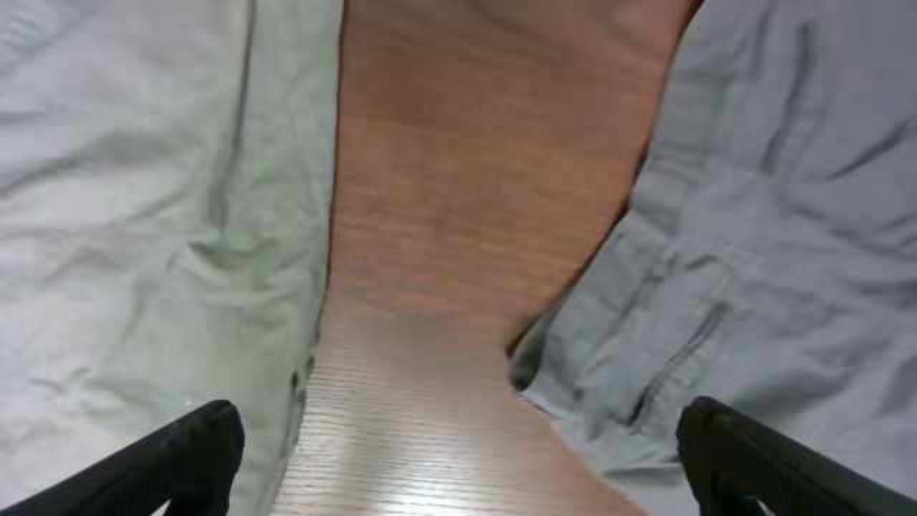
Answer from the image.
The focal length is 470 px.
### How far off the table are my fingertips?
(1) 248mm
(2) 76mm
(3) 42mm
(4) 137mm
1

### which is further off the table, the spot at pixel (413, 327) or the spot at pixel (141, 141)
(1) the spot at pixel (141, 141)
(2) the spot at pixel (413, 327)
1

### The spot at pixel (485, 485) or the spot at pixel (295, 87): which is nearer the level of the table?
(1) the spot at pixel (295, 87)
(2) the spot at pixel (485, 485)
2

